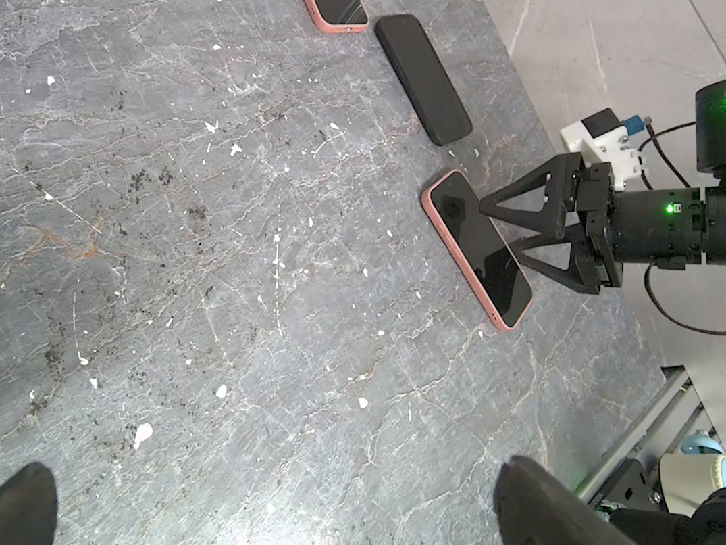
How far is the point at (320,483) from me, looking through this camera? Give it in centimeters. 30.8
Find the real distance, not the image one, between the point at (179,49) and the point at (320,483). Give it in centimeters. 31.5
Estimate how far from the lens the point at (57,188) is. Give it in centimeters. 24.4
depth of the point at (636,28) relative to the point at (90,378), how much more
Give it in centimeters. 42.0
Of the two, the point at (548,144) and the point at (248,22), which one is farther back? point at (548,144)
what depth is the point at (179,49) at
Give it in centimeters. 32.6
